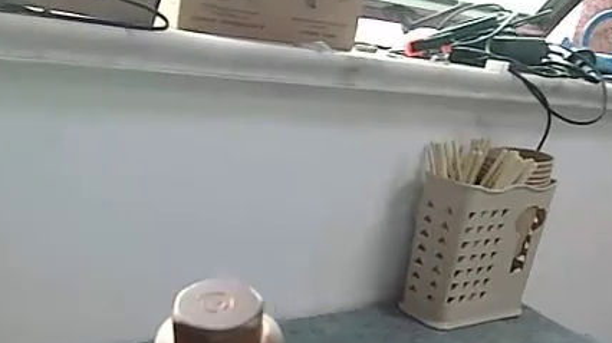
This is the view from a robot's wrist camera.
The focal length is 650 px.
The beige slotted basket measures 14.1 centimetres across.
